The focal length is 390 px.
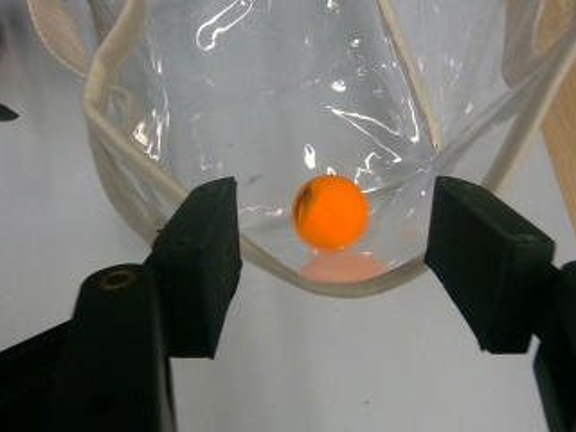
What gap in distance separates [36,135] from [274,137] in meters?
0.201

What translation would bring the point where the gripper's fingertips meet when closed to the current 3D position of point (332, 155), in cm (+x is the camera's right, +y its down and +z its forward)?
(2.3, -5.6, 21.2)

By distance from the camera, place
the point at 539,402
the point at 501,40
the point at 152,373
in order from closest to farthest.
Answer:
the point at 152,373 → the point at 539,402 → the point at 501,40

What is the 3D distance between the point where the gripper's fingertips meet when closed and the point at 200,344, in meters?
0.049

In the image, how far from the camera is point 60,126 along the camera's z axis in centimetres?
34.0

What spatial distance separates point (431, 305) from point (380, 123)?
155 mm

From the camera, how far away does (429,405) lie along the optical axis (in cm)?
30.2

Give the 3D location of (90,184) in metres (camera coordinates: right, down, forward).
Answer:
(-0.163, -0.026, 0.331)

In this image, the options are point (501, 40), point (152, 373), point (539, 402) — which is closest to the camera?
point (152, 373)

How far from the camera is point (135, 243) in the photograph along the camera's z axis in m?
0.323

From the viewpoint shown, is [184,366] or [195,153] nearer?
[184,366]

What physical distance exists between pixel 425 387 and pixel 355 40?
29.4 cm

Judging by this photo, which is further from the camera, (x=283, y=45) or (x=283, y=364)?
(x=283, y=45)

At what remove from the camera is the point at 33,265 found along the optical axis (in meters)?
0.324

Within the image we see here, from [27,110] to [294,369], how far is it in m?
0.312

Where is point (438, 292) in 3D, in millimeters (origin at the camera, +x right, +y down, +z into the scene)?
(122, 62, 312)

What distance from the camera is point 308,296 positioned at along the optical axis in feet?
1.033

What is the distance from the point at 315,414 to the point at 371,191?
0.598ft

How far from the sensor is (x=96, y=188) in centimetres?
33.1

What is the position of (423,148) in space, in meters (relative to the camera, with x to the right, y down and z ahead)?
(0.113, -0.056, 0.319)

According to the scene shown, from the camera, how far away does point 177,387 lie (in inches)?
12.14

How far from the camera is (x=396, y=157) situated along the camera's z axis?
32.0 centimetres

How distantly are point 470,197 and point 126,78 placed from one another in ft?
1.097

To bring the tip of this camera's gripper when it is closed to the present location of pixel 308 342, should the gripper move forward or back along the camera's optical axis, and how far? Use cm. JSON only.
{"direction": "forward", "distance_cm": 19.9}

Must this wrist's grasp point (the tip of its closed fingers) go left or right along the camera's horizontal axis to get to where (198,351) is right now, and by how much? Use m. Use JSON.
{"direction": "left", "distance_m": 0.033}

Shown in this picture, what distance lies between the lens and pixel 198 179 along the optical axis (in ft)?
1.077

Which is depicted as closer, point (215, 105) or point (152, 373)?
point (152, 373)
